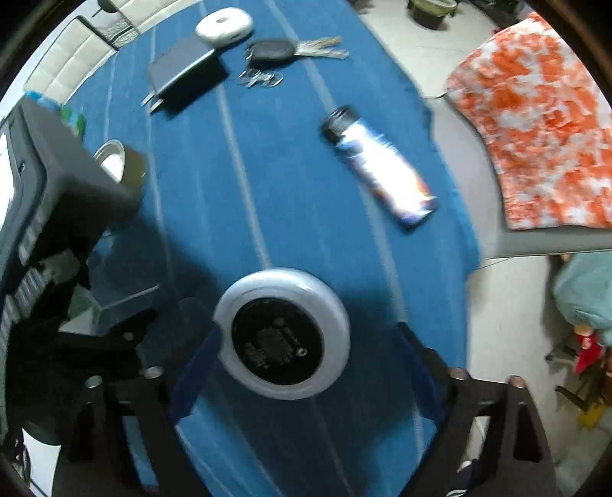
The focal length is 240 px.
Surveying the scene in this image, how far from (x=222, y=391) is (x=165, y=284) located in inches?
3.66

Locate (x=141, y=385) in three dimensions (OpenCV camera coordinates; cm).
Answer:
(-5.5, 4.3, 5.7)

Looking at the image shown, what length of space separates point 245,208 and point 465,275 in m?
0.155

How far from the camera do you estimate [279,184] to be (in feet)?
0.469

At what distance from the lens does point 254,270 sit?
0.482 feet

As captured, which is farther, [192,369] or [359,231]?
[359,231]

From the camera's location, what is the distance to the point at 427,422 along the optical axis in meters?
0.138

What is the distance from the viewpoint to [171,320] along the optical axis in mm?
155

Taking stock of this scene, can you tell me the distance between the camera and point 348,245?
0.141m

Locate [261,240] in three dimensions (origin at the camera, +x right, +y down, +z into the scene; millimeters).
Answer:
(-26, -12, 146)

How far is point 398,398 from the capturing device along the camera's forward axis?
0.141 meters

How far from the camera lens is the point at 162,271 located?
0.154 metres

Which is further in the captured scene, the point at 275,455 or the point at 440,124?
the point at 440,124

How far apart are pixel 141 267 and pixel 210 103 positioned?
14.1 cm

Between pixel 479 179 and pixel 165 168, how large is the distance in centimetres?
55.9

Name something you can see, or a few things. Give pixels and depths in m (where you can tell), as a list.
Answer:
- orange-patterned cloth [536,114]
- white case [224,23]
- grey charger plug [183,72]
- lighter [378,164]: 0.127 m

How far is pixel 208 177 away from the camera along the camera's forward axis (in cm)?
14.7

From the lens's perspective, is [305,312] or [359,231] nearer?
[305,312]
